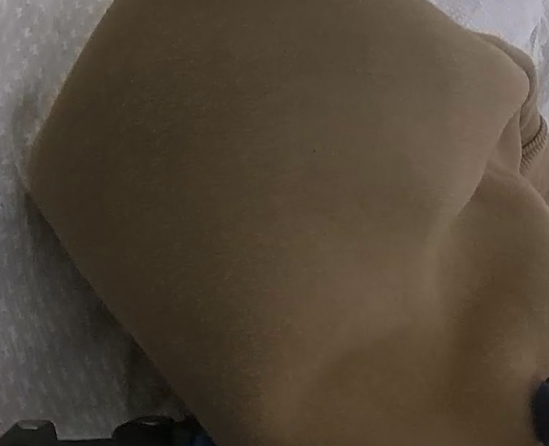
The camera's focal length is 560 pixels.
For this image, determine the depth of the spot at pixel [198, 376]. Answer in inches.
4.2 in

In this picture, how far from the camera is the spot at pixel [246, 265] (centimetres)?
10.6 cm

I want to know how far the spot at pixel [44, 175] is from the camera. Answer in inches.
5.0 in

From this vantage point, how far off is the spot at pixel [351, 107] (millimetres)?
111 mm

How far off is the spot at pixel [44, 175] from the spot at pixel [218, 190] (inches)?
1.9 in

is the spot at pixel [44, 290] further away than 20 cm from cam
No

